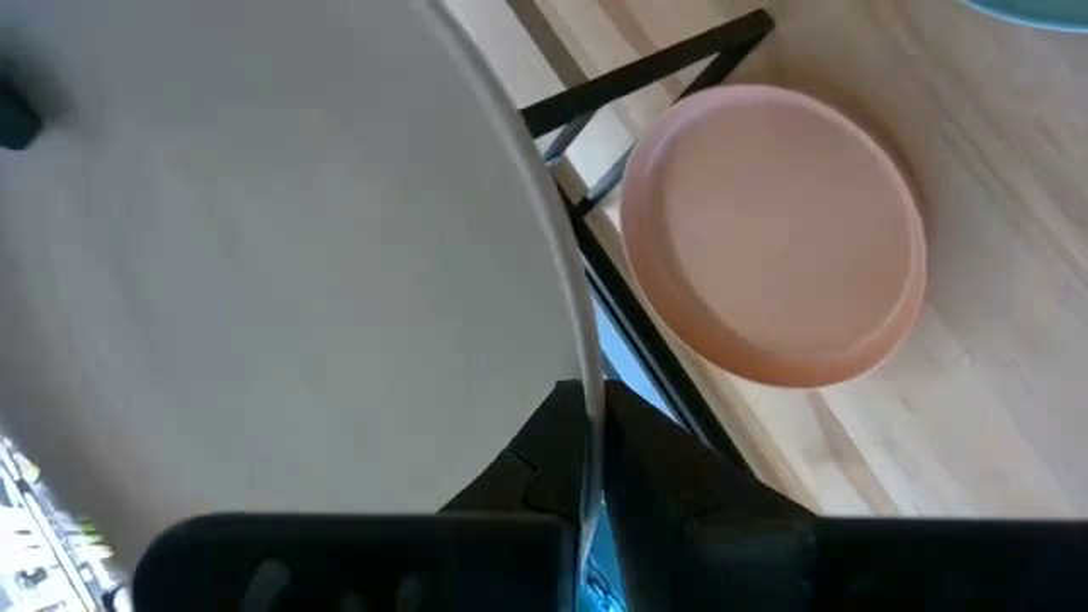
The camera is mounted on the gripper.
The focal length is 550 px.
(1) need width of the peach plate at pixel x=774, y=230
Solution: 180 mm
